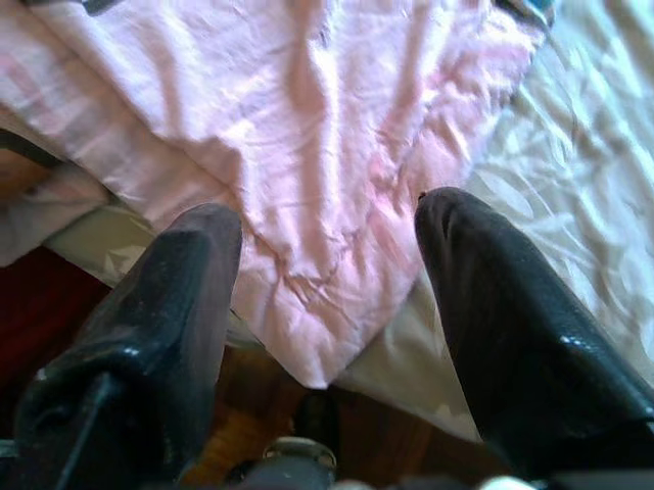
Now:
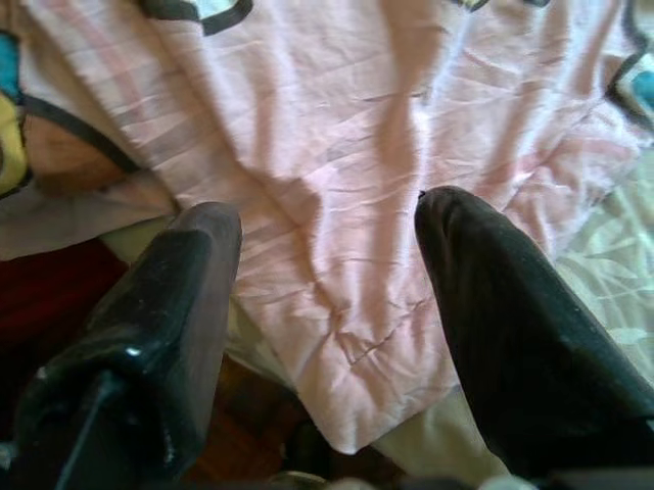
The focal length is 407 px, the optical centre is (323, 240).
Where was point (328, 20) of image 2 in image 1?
out of view
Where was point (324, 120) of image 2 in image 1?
[231, 80]
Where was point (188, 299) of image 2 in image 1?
on the gripper
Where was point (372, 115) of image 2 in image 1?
[278, 66]
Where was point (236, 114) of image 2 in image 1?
[140, 87]
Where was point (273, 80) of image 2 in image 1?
[170, 47]
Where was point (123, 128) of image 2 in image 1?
[30, 121]
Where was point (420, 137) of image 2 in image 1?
[327, 76]
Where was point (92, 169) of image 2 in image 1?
[12, 170]
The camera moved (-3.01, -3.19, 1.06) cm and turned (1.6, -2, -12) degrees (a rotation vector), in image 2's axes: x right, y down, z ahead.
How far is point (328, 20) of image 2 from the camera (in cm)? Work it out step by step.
Match in image 1: out of view, so can't triangulate
Depth by eye ≈ 26.9 cm
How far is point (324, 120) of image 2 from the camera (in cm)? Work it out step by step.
Match in image 1: (231, 80)
Lens distortion: small
With the camera's turn undone = (231, 80) rotated by (-1.6, 2, 12) degrees = (280, 80)
Disparity in x = 280 − 324 = -44 px
Pixels from centre = 280 − 323 = -43 px
Depth = (focal length × move right − pixels from centre × move ahead) ÷ disparity = (407 × (-3.01) − (-43) × 1.06) ÷ (-44) = (-1225.07 − (-45.58)) ÷ (-44) = -1179.49 ÷ (-44) = 26.8 cm
